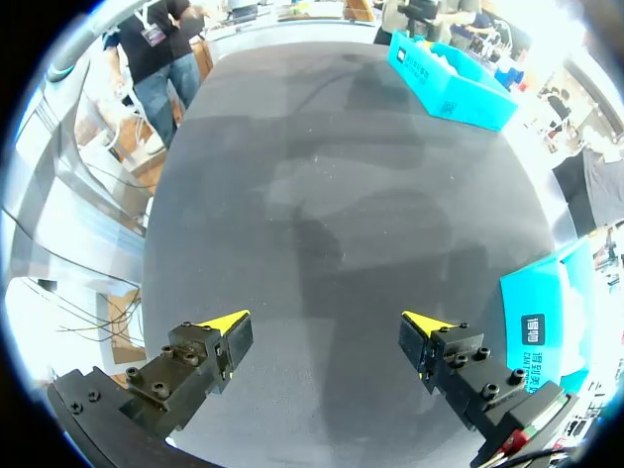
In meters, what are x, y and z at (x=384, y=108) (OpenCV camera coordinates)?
(0.165, -0.298, 0.404)

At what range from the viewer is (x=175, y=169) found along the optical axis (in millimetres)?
359

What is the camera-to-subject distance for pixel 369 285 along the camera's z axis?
10.69 inches

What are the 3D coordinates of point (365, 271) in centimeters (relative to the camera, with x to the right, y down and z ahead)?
(7.4, 5.2, 27.8)

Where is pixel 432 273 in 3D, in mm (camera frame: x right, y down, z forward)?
(180, 59, 272)

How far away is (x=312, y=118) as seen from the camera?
1.278 feet

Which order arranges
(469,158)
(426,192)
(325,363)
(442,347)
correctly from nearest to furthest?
1. (442,347)
2. (325,363)
3. (426,192)
4. (469,158)

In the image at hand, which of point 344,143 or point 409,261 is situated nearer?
point 409,261

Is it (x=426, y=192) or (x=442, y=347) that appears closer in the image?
(x=442, y=347)

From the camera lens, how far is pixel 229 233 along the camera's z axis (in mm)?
305

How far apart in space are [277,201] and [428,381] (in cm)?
30.0

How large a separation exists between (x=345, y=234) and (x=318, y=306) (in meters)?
0.109

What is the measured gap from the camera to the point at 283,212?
314 millimetres

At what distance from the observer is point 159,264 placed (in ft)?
0.950

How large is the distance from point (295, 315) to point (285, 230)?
0.399ft

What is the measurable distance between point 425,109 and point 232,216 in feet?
1.704

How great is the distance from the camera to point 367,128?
377 millimetres

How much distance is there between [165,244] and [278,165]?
24.5 centimetres

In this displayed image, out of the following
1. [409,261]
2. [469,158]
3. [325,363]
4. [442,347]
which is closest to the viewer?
[442,347]

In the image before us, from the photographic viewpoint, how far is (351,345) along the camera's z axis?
0.244m

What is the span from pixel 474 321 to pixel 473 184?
0.273m

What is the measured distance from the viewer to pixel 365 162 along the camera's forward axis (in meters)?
0.343

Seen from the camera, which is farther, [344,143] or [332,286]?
[344,143]
